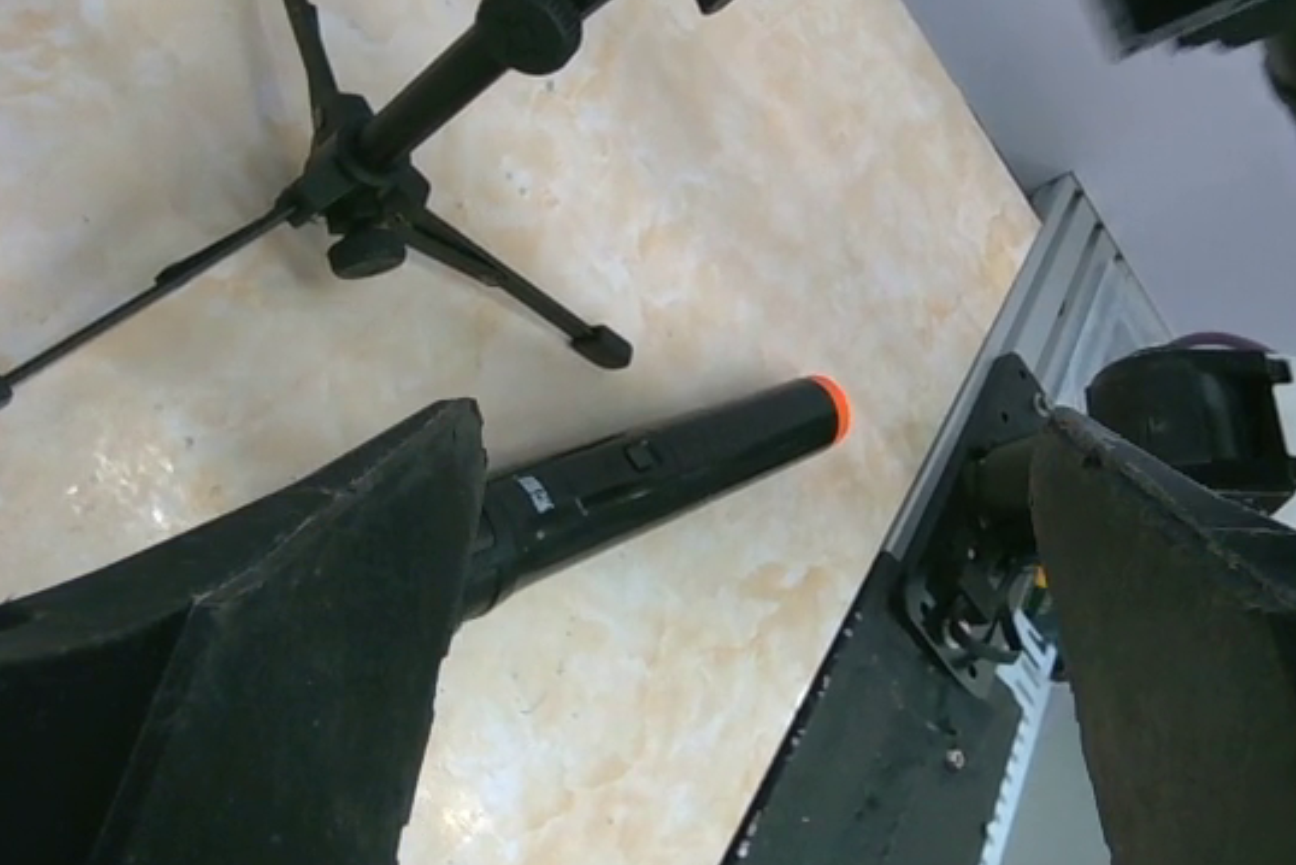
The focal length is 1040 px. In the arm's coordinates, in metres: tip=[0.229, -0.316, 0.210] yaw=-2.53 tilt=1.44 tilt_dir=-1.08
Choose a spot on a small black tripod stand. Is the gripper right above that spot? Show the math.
Small black tripod stand: pixel (360, 167)
Going straight down, the gripper lands at: (245, 640)
Error right in the picture: about -0.014 m (as if seen from straight overhead; perspective puts the point's pixel right of the landing spot)
Error up in the picture: about 0.121 m
Picture right, in the arm's axes = (cos(yaw), sin(yaw)) = (cos(-2.53), sin(-2.53)) = (-0.819, -0.574)
Picture up, in the arm's axes = (-sin(yaw), cos(yaw)) = (0.574, -0.819)
Move = error right * picture right + error up * picture up = -0.014 * (-0.819, -0.574) + 0.121 * (0.574, -0.819) = (0.081, -0.091) m
New position = tip + move = (0.229, -0.316) + (0.081, -0.091) = (0.310, -0.407) m
Distance to move = sqrt(0.081^2 + (-0.091)^2) = 0.122 m
Lined up (within 0.02 m)? 0.122 >= 0.02, so no
